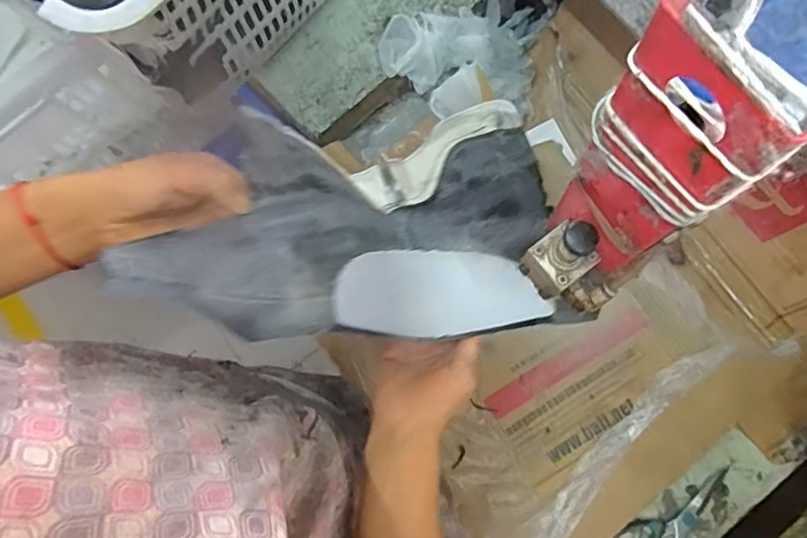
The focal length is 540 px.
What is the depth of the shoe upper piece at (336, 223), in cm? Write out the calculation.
Edges: (101, 262), (548, 210)
Actual size: about 34.5 cm
Apparent size = sqrt((548 - 101)^2 + (262 - 210)^2) = 450 px
Depth = focal length * actual size / apparent size = 540 * 34.5 / 450 = 41.4 cm
